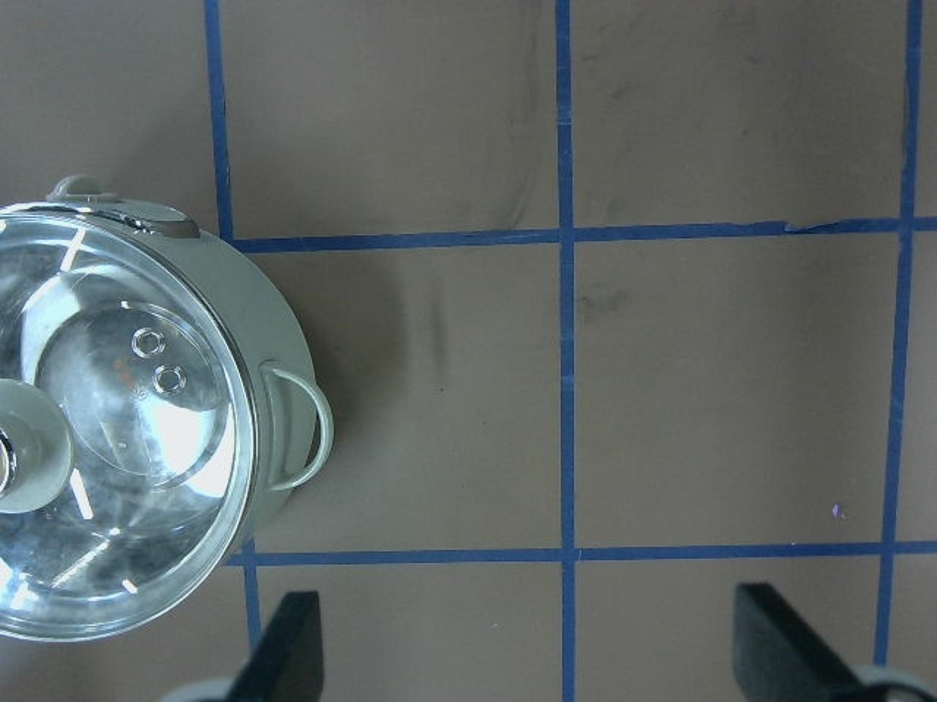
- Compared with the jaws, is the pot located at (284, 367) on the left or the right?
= left
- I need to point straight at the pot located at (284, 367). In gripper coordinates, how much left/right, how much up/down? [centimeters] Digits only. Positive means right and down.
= [-11.9, -2.8]
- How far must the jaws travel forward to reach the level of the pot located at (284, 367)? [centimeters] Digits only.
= 22.9
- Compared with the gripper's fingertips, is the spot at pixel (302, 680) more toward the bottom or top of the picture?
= bottom
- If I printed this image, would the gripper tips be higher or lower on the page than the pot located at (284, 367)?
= lower
